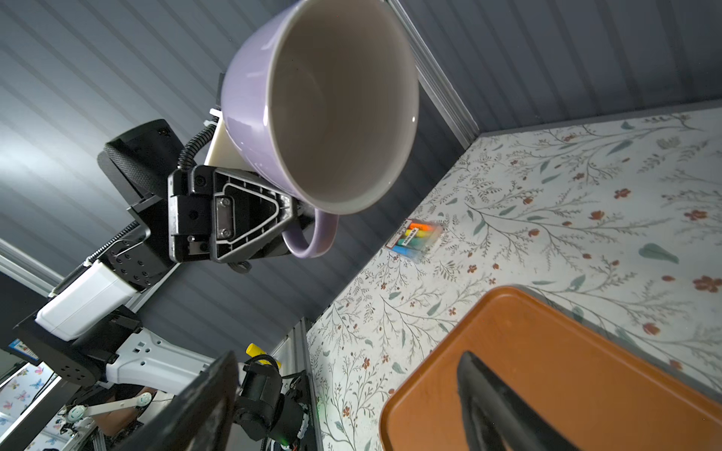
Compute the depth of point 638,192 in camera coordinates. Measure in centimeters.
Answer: ~32.4 cm
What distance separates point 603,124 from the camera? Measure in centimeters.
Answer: ~43.2 cm
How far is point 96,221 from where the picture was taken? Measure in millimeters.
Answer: ~595 mm
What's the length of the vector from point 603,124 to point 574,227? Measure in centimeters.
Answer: ~21.7 cm
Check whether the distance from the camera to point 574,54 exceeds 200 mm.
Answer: Yes
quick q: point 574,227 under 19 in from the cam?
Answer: Yes
